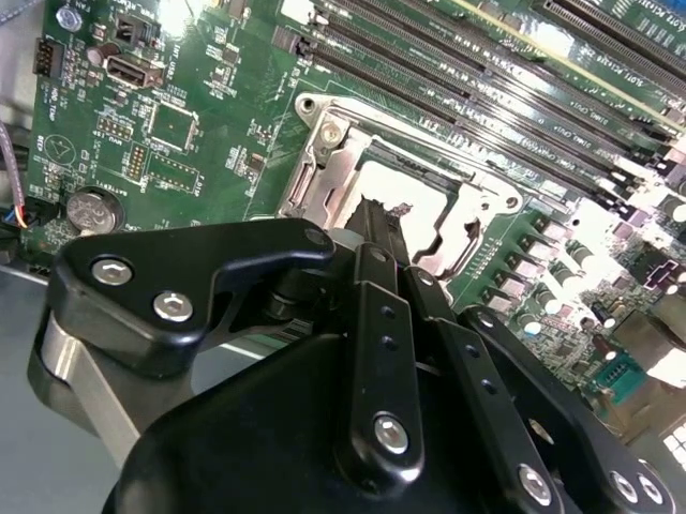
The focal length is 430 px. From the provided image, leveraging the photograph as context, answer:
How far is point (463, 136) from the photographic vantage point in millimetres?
166

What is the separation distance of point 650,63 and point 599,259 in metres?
0.08

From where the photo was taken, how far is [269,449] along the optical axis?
6.1 cm

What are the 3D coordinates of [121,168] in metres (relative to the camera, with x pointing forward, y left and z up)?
(0.174, 0.091, 0.036)

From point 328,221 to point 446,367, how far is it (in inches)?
3.91

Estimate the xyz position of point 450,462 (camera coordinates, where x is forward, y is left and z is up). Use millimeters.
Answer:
(73, -19, -36)

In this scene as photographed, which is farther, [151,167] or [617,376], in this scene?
[617,376]

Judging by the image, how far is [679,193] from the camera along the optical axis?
17.8 cm

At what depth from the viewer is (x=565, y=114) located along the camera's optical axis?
6.34 inches

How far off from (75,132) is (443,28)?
14.6cm

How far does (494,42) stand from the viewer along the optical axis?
0.15 metres

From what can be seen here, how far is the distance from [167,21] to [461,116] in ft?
0.37

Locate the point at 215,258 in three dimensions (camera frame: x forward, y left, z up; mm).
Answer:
(87, 26, -1)

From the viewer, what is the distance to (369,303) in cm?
9.3

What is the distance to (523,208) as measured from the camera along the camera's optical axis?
0.18 meters

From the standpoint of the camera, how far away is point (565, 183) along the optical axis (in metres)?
0.17

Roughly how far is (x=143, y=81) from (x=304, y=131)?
6.0cm

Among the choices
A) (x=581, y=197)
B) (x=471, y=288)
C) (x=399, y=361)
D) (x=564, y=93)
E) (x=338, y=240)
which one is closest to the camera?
(x=399, y=361)

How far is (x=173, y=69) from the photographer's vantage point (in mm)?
156

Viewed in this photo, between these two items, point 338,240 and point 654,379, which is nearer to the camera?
point 338,240

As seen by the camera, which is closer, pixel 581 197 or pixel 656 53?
pixel 656 53

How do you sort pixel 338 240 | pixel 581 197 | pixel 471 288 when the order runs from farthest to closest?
pixel 471 288 → pixel 581 197 → pixel 338 240

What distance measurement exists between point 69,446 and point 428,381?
0.28 m
